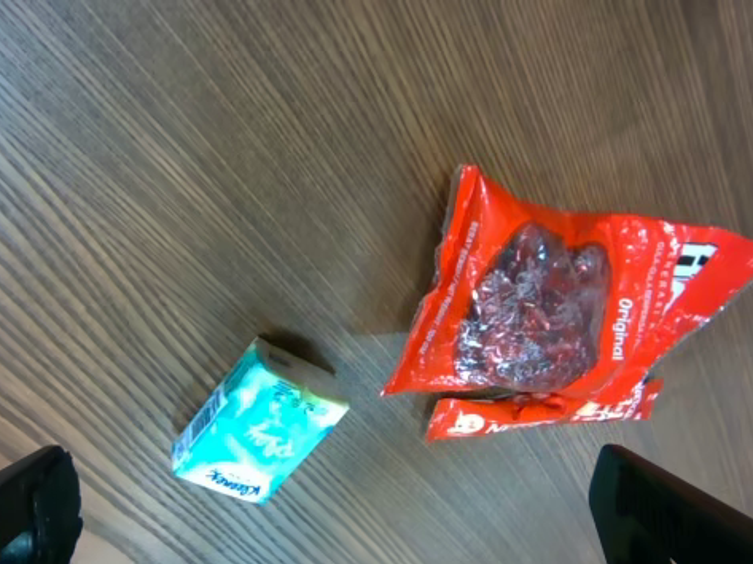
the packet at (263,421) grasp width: 5 cm
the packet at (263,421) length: 8 cm
